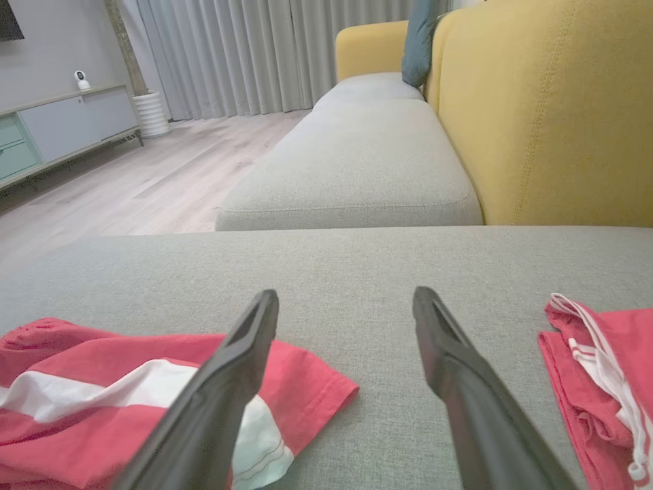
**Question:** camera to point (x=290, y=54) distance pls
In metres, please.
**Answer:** About 3.520 metres from the camera.

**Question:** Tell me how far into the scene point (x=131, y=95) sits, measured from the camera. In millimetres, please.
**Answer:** That's 2932 millimetres.

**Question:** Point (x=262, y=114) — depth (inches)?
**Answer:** Depth: 149.4 inches.

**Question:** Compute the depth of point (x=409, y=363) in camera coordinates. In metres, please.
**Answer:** Maybe 0.260 metres.

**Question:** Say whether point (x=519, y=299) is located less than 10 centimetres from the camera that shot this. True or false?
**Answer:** False

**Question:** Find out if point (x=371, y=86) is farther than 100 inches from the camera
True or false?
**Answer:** False

